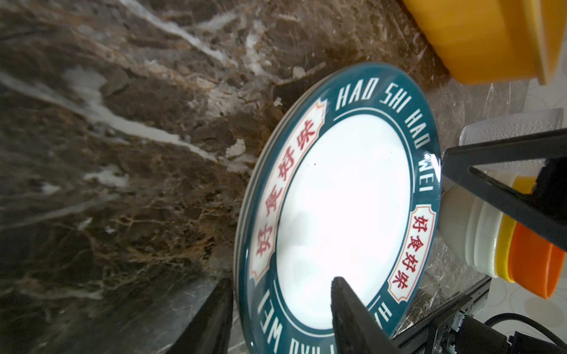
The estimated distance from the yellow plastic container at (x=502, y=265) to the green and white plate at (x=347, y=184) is 20.2 centimetres.
